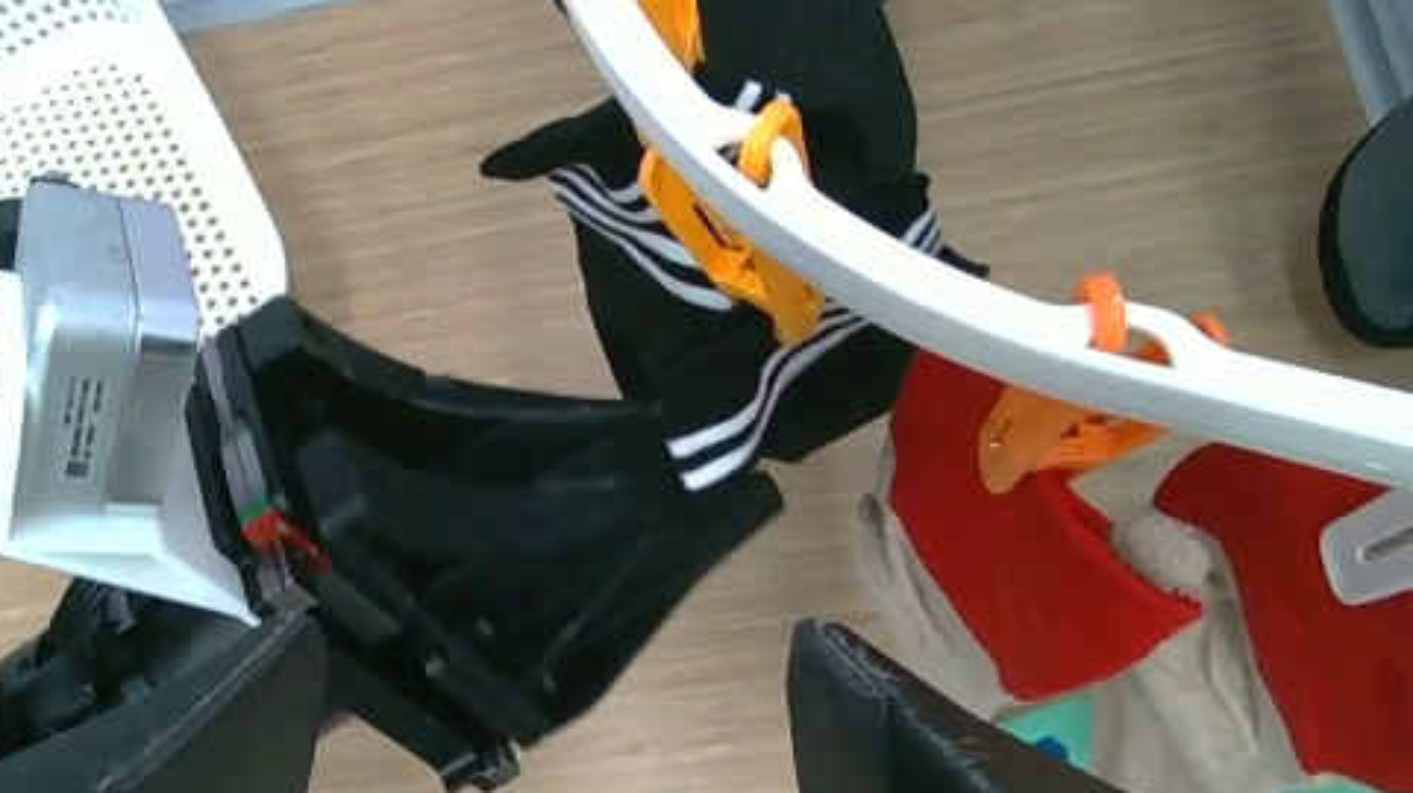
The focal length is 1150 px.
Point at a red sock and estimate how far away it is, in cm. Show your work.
Pixel: (1026, 568)
Endpoints: (893, 414), (1120, 668)
Apparent size = √((1120 - 893)² + (668 - 414)²) = 341 px
True size ≈ 7.4 cm
Distance = focal length × true size / apparent size = 1150 × 7.4 / 341 = 25.0 cm
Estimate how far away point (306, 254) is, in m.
0.636
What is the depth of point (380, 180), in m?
0.641
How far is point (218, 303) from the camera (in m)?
0.632
